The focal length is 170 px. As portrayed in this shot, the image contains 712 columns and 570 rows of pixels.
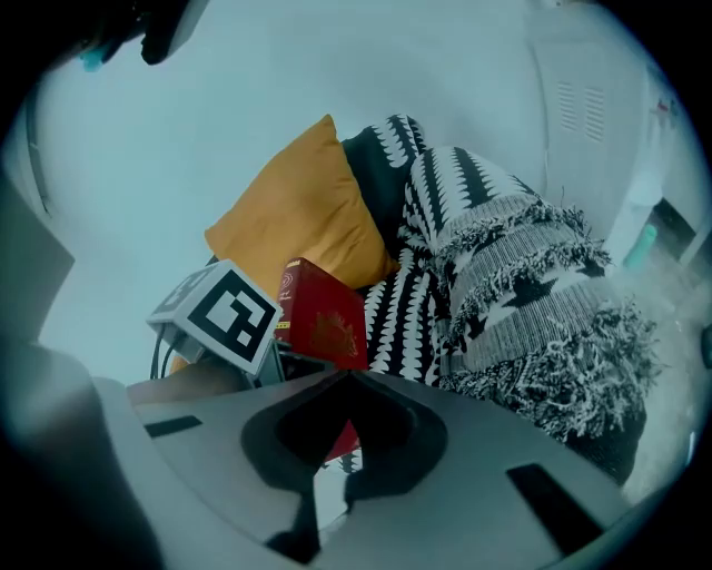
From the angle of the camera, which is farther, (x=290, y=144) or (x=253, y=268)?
(x=253, y=268)

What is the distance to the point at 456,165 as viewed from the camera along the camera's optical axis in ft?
0.68

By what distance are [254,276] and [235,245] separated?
10.0 centimetres

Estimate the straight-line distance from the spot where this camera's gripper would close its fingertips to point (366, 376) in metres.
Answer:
0.02

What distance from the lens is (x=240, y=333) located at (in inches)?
3.90

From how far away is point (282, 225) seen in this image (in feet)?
1.09

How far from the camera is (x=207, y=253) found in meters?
0.64

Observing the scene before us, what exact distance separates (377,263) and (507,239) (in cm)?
27.3

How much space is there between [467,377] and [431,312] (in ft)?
0.51

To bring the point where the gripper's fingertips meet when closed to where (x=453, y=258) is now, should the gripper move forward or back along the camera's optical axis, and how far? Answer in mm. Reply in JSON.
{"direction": "forward", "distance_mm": 67}

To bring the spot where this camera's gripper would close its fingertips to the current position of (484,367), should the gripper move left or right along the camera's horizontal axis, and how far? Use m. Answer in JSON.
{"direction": "right", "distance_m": 0.118}

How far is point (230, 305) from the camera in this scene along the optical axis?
100 mm

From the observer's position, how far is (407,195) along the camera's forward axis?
356mm

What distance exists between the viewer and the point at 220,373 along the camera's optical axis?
9.2 centimetres

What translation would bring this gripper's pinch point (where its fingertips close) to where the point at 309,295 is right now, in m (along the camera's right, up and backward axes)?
(-0.056, 0.040, -0.119)

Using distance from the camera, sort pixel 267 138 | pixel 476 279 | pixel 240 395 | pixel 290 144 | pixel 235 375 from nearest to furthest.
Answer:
pixel 240 395, pixel 235 375, pixel 476 279, pixel 290 144, pixel 267 138

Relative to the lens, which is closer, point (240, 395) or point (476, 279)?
point (240, 395)

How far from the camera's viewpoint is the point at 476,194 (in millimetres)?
159

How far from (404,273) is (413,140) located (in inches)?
12.51

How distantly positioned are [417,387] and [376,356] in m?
0.22

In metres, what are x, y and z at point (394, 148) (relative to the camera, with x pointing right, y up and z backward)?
(0.087, 0.313, -0.316)

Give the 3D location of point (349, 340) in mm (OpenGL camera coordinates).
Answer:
(-10, -85, -256)

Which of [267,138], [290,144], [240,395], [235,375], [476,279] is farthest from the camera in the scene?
[267,138]

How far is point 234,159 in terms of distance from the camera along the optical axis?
0.36m

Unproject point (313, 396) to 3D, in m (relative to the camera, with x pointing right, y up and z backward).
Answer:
(-0.020, -0.053, -0.071)

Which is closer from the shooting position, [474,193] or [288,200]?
[474,193]

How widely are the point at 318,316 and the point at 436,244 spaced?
19.3cm
